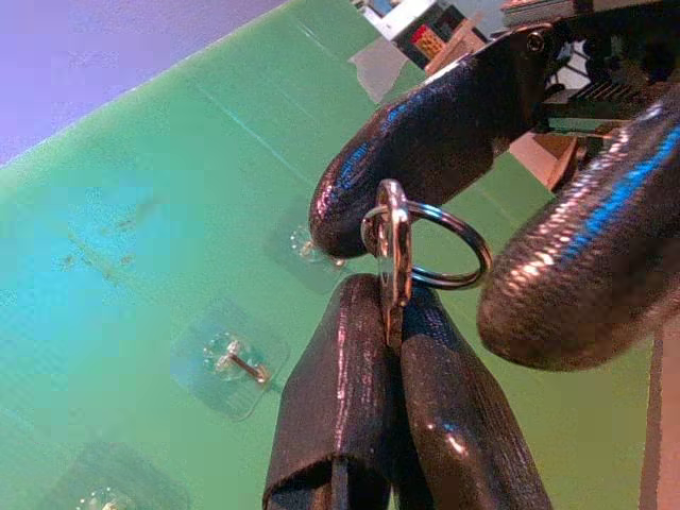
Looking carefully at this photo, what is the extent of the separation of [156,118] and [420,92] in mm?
241

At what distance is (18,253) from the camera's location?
22.2 centimetres

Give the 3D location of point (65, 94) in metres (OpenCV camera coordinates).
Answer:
(-0.173, -0.100, 0.268)

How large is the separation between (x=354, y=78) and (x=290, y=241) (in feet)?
0.605

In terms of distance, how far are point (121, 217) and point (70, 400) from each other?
0.102 m

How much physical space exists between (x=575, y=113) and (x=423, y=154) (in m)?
0.044

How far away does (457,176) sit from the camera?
109mm

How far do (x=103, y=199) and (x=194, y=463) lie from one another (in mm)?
156

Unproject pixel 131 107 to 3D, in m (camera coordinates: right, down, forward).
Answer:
(-0.139, -0.097, 0.283)

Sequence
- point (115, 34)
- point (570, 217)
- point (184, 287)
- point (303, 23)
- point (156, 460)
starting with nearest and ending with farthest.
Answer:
1. point (570, 217)
2. point (156, 460)
3. point (184, 287)
4. point (115, 34)
5. point (303, 23)

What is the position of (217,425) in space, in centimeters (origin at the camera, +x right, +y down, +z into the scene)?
(-6.6, 9.1, 22.8)

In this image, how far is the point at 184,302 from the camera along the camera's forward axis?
24.6 cm

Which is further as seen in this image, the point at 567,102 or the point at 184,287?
the point at 184,287

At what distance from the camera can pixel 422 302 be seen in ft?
0.249

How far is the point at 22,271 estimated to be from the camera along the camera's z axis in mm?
219

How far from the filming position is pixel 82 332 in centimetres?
21.9

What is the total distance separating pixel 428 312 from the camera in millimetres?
73

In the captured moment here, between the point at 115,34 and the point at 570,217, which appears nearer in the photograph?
the point at 570,217

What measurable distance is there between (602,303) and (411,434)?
0.031 metres

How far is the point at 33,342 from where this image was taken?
0.209 m

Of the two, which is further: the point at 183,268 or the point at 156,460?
the point at 183,268

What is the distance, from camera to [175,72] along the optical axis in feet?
1.015

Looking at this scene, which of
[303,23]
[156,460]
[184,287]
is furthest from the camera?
[303,23]
